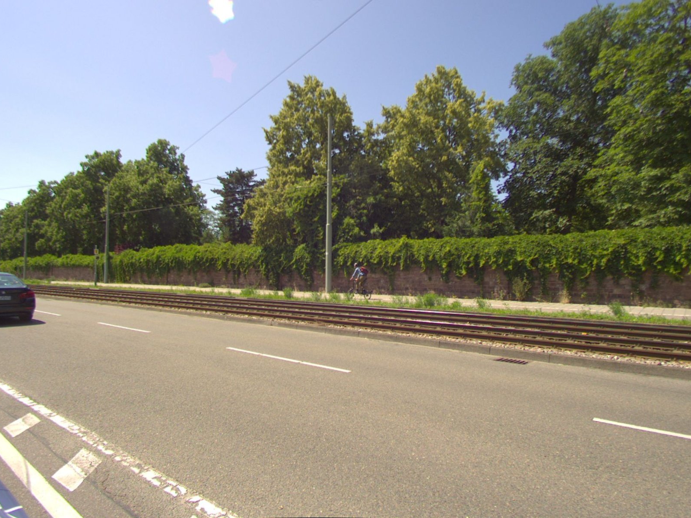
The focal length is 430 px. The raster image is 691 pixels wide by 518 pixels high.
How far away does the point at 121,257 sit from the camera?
4296 cm

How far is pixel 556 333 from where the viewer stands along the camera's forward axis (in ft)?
33.9

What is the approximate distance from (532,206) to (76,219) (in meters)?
50.7

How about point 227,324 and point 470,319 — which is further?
point 470,319

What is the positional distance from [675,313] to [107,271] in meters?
47.7

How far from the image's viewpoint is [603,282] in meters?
18.0

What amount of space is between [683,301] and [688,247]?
75.2 inches

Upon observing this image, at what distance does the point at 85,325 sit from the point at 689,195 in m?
20.9

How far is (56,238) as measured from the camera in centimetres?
5971

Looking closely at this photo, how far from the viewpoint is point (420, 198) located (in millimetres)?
30767

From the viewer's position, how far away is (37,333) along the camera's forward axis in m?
9.22

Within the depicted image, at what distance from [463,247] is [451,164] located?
36.5ft

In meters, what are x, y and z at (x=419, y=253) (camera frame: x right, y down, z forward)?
(3.80, -0.29, 22.53)

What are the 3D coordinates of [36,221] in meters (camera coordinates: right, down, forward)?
(-49.41, -5.86, 66.20)

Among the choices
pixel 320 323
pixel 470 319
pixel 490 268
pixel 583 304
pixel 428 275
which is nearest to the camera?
pixel 320 323

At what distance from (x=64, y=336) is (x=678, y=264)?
64.3 ft

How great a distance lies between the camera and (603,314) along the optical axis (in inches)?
530

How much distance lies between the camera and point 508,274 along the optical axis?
20.0 m

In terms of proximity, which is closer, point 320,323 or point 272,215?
point 320,323

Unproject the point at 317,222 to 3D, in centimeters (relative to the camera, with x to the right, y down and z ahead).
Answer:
(-179, -220, 2703)

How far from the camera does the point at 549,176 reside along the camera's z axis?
25.9 metres

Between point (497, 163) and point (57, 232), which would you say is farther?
point (57, 232)

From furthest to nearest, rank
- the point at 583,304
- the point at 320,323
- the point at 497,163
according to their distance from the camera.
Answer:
the point at 497,163 → the point at 583,304 → the point at 320,323
